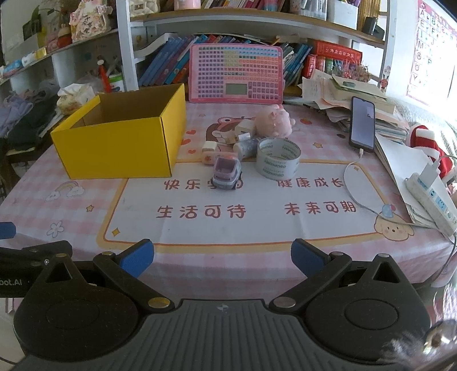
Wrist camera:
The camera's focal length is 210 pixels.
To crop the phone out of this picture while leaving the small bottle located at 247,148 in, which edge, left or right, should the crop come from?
right

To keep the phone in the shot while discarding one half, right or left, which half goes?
left

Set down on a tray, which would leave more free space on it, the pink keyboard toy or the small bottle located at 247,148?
the small bottle

